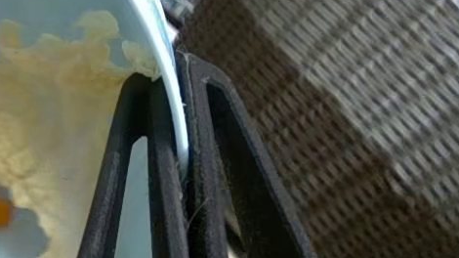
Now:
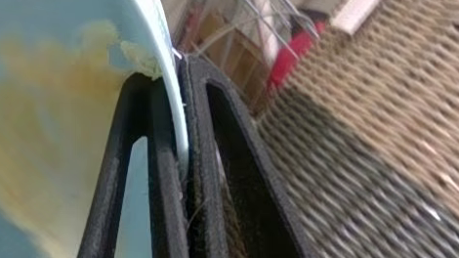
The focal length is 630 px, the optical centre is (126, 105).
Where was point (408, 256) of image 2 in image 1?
[427, 47]
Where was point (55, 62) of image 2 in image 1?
moved
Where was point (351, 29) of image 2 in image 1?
out of view
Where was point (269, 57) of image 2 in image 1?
out of view
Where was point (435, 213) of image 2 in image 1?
out of view
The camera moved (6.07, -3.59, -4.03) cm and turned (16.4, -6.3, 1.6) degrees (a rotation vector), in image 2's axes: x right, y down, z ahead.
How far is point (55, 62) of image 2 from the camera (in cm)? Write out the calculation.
In image 1: it moved, so can't triangulate
Estimated depth: about 15.6 cm
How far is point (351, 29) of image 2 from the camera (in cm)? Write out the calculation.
In image 1: out of view, so can't triangulate
Estimated depth: about 56.1 cm
